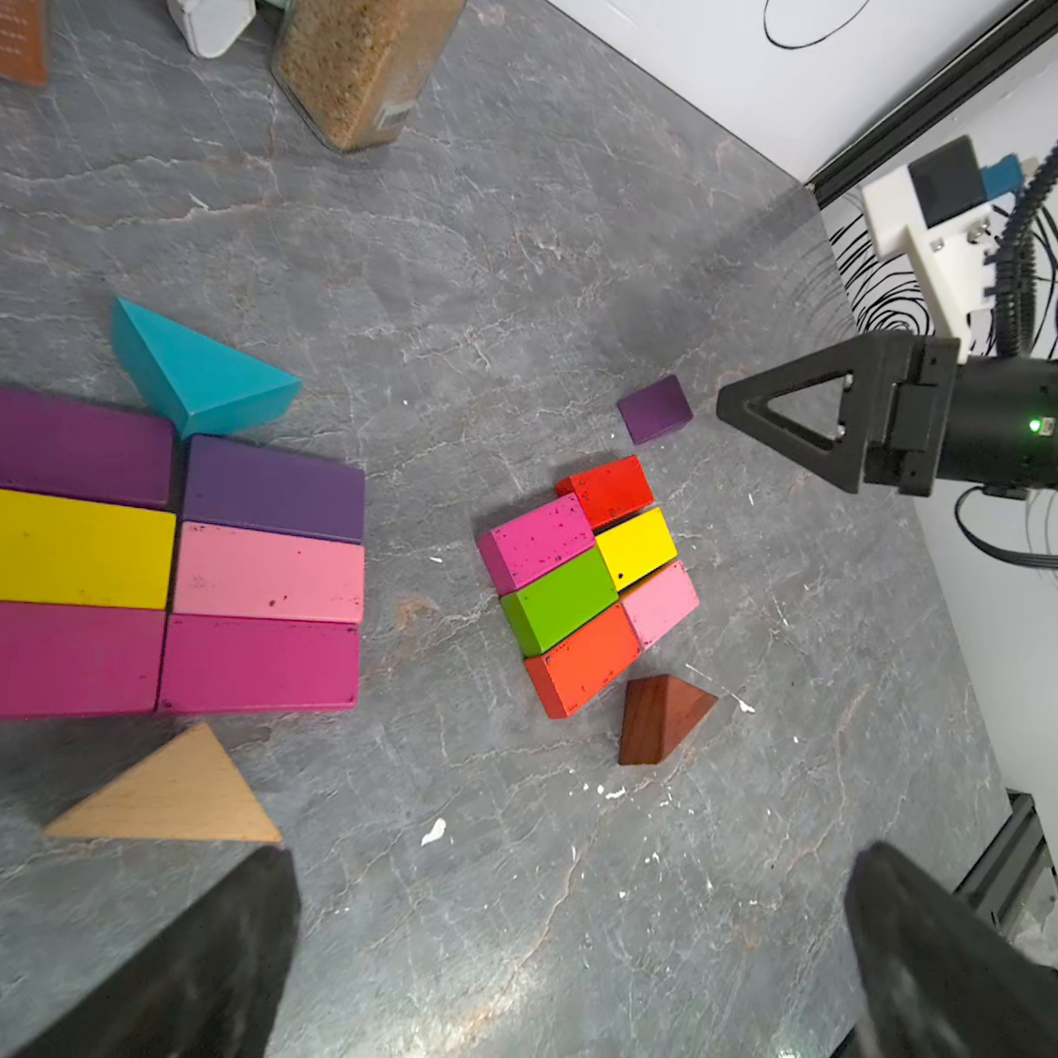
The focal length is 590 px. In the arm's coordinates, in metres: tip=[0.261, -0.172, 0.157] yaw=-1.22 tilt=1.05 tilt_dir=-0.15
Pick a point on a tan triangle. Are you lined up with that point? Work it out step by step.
Tan triangle: at (183, 795)
Spot straight below the gripper: (288, 834)
Offset right in the image ~ -0.038 m
Offset up in the image ~ 0.012 m
Image right, in the arm's axes = (cos(yaw), sin(yaw)) = (cos(-1.22), sin(-1.22)) = (0.344, -0.939)
Image up, in the arm's axes = (-sin(yaw), cos(yaw)) = (0.939, 0.344)
Move = offset right * image right + offset up * image up = -0.038 * (0.344, -0.939) + 0.012 * (0.939, 0.344) = (-0.002, 0.040) m
New position = tip + move = (0.261, -0.172) + (-0.002, 0.040) = (0.259, -0.132) m
Distance to move = sqrt((-0.002)**2 + 0.040**2) = 0.040 m
Lined up (within 0.02 m)? 0.040 >= 0.02, so no
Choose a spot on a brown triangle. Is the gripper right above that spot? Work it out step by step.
Brown triangle: at (666, 703)
Spot straight below the gripper: (288, 834)
Offset right in the image ~ 0.160 m
Offset up in the image ~ 0.050 m
Image right, in the arm's axes = (cos(yaw), sin(yaw)) = (cos(-1.22), sin(-1.22)) = (0.344, -0.939)
Image up, in the arm's axes = (-sin(yaw), cos(yaw)) = (0.939, 0.344)
Move = offset right * image right + offset up * image up = 0.160 * (0.344, -0.939) + 0.050 * (0.939, 0.344) = (0.102, -0.133) m
New position = tip + move = (0.261, -0.172) + (0.102, -0.133) = (0.363, -0.305) m
Distance to move = sqrt(0.102**2 + (-0.133)**2) = 0.168 m
Lined up (within 0.02 m)? 0.168 >= 0.02, so no
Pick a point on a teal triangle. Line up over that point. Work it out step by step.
Teal triangle: at (207, 387)
Spot straight below the gripper: (288, 834)
Offset right in the image ~ -0.056 m
Offset up in the image ~ 0.129 m
Image right, in the arm's axes = (cos(yaw), sin(yaw)) = (cos(-1.22), sin(-1.22)) = (0.344, -0.939)
Image up, in the arm's axes = (-sin(yaw), cos(yaw)) = (0.939, 0.344)
Move = offset right * image right + offset up * image up = -0.056 * (0.344, -0.939) + 0.129 * (0.939, 0.344) = (0.102, 0.097) m
New position = tip + move = (0.261, -0.172) + (0.102, 0.097) = (0.363, -0.075) m
Distance to move = sqrt(0.102**2 + 0.097**2) = 0.141 m
Lined up before the move (within 0.02 m)? 0.141 >= 0.02, so no
